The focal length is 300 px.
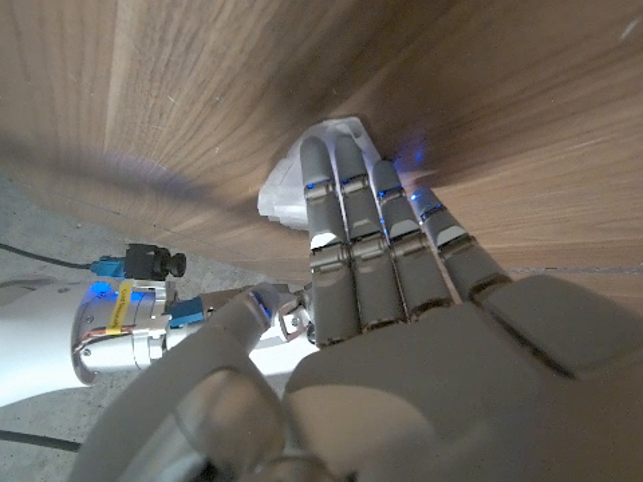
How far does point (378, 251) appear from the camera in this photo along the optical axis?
10.2 cm

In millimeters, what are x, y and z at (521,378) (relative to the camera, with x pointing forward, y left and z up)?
(50, -34, -22)

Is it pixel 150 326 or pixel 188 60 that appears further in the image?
pixel 150 326

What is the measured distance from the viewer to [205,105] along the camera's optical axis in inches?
6.04

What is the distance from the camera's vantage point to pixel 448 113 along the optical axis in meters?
0.121

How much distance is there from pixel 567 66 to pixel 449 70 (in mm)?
34

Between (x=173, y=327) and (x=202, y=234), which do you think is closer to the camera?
(x=173, y=327)

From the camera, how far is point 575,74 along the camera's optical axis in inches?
3.71

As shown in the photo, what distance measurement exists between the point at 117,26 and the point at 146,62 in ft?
0.052

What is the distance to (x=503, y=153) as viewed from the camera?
13.7 cm

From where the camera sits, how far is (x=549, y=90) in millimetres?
102

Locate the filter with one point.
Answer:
(287, 189)

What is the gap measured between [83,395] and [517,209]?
2.702ft

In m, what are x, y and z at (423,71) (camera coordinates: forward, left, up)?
(0.106, -0.036, 0.055)

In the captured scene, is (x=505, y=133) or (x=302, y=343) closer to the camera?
(x=505, y=133)

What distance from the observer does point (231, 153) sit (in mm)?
195

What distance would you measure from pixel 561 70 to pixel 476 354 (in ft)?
0.299

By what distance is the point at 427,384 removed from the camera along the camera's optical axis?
0.181 feet
